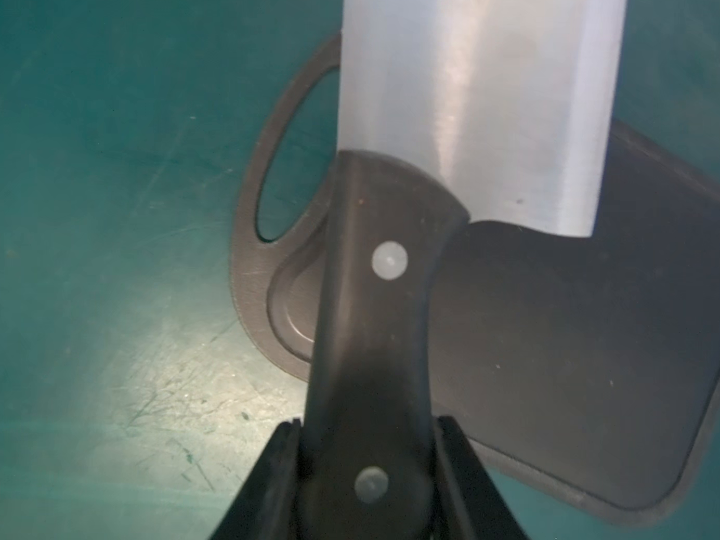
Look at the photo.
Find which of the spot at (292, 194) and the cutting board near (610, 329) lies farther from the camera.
the cutting board near (610, 329)
